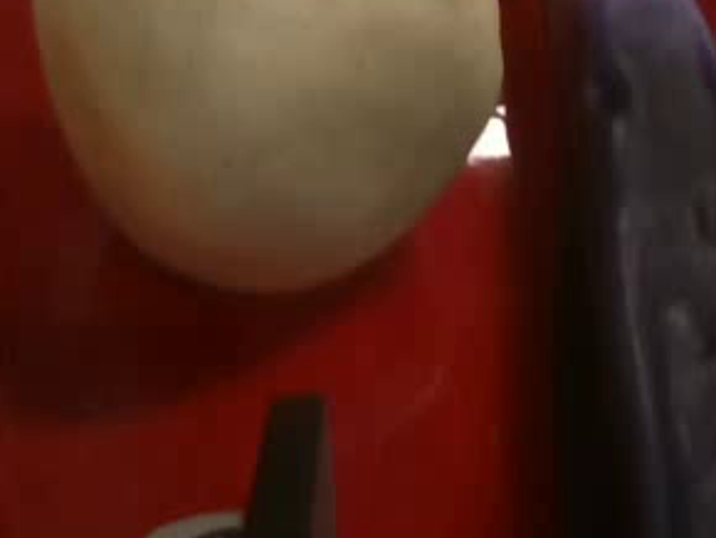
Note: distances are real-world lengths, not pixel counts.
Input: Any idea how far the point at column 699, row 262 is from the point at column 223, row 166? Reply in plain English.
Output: My estimate is 0.076 meters.
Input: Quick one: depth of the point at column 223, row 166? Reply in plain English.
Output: I'd say 0.209 meters.
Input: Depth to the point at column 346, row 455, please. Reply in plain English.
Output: It's roughly 0.239 meters from the lens.
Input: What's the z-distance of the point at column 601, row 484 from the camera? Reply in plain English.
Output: Approximately 0.216 meters.
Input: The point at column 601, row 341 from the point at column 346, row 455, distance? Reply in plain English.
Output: Looks like 0.045 meters.
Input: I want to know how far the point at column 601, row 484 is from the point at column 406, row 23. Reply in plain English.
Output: Roughly 0.072 meters in a straight line.
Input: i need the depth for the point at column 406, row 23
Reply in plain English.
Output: It's 0.209 meters away.
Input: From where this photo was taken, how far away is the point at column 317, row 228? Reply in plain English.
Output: The point at column 317, row 228 sits about 0.224 meters away.
